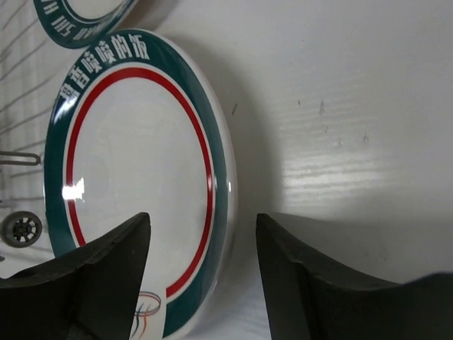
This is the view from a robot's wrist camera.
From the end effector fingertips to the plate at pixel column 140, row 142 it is 8.1 centimeters.
